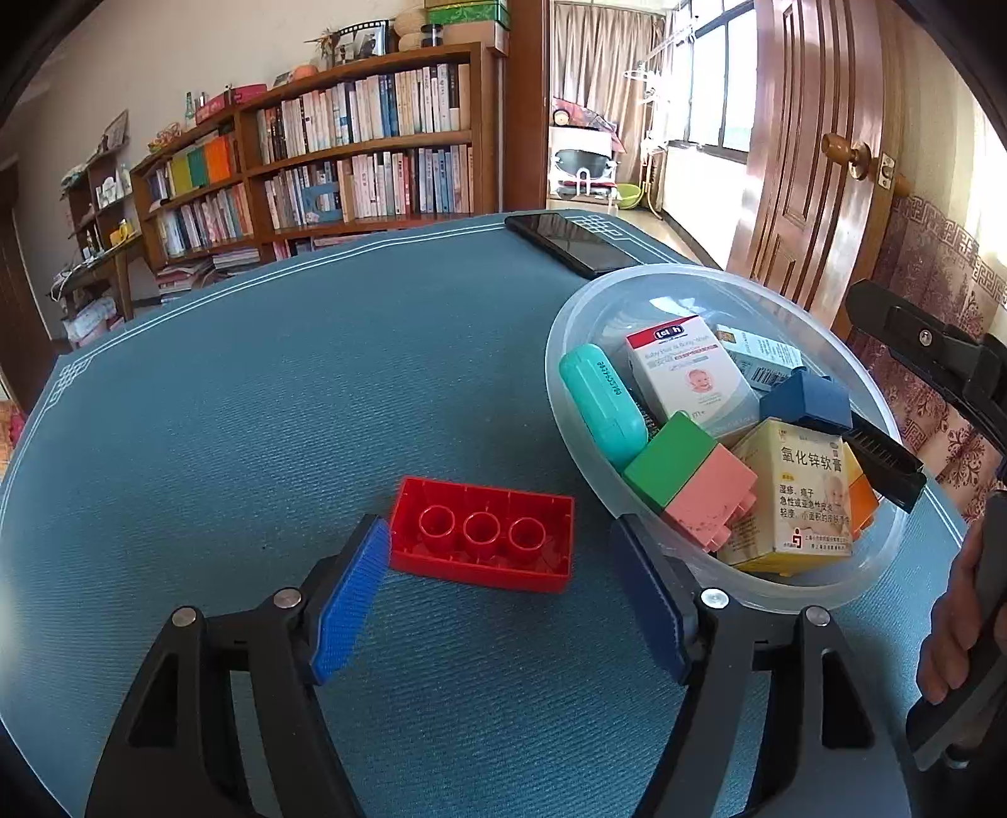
Should I advise someone starting from the black phone at pixel (564,240) to search to the left in the image for the blue block at pixel (812,401)? Answer: No
Is this statement false or true: the blue block at pixel (812,401) is not to the right of the black phone at pixel (564,240)? Answer: False
